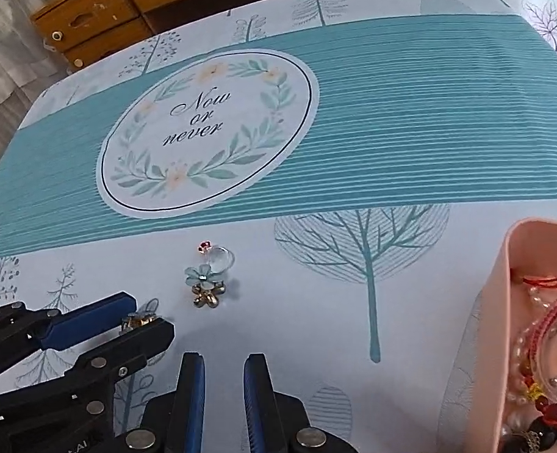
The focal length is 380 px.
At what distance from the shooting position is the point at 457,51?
0.272 m

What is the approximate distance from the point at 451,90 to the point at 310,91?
4.33 inches

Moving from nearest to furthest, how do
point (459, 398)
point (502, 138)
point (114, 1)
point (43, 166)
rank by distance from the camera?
point (459, 398)
point (502, 138)
point (43, 166)
point (114, 1)

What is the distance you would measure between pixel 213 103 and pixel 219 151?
66mm

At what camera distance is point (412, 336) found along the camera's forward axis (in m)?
0.165

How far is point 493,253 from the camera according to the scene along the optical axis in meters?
0.175

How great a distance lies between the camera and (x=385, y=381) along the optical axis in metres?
0.156

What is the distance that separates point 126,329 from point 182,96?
0.232m

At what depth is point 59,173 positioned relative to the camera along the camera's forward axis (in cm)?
33.6

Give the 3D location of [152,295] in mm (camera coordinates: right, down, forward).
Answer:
(-77, 42, 218)

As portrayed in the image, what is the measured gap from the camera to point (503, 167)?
0.201m

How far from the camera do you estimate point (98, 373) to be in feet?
0.439

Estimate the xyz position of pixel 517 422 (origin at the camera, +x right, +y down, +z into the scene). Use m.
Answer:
(0.109, 0.078, 0.122)

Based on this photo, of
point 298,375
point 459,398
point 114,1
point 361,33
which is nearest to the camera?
point 459,398

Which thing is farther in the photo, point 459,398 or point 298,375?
point 298,375

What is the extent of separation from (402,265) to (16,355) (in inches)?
8.23

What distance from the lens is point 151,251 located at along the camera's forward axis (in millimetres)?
238

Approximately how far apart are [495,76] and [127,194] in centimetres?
31.1

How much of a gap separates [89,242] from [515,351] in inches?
11.36

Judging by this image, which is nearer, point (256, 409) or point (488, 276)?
point (256, 409)

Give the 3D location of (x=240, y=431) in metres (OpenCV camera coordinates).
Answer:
(-0.016, 0.098, 0.159)

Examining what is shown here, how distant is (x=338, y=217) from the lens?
21.2 cm

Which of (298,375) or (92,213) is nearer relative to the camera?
(298,375)
